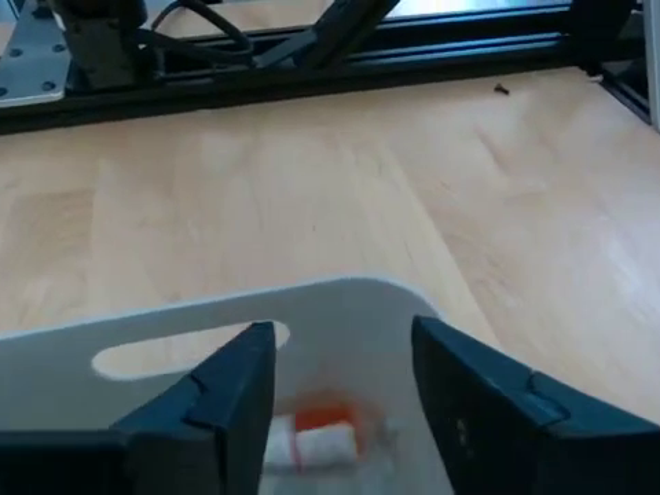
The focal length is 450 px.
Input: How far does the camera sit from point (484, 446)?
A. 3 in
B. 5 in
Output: A
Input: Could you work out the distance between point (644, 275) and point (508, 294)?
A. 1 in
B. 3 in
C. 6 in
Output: B
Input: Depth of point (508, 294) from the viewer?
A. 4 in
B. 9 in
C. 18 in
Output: B
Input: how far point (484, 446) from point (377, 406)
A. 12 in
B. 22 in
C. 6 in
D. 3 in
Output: D
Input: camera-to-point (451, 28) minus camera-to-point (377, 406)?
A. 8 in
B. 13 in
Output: A
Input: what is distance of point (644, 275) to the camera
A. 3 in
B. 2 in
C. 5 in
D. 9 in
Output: D
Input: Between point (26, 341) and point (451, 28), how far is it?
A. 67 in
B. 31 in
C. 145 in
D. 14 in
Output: D
